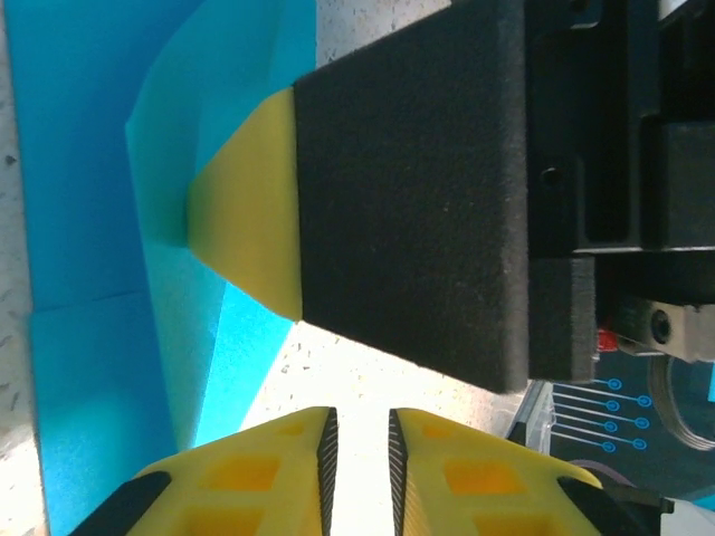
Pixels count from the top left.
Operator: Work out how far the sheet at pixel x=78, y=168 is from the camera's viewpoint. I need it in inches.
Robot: About 3.7 in.
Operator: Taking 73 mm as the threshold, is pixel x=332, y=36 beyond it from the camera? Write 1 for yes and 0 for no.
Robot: 1
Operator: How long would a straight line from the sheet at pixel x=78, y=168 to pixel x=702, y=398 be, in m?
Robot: That's roughly 0.683 m.
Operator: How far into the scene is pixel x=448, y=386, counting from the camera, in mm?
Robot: Its depth is about 300 mm.
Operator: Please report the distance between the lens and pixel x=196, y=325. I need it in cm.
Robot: Roughly 12.3 cm from the viewpoint.
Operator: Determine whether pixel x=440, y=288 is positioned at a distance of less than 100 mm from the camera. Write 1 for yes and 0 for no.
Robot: 1
